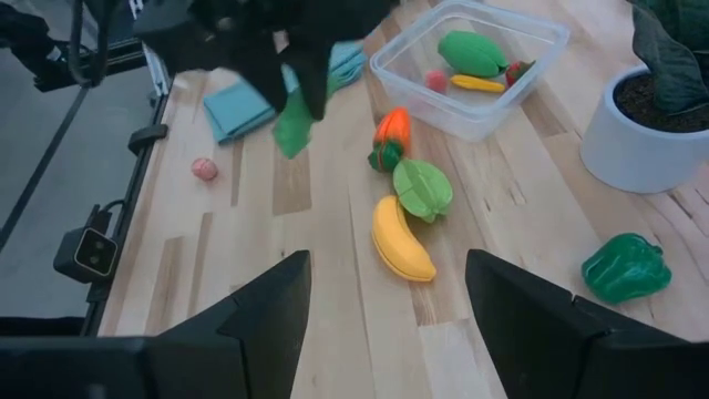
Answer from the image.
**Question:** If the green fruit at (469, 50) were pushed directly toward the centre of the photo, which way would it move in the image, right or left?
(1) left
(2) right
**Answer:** (1) left

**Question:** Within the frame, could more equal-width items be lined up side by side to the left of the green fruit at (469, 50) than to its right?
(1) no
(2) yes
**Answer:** (2) yes

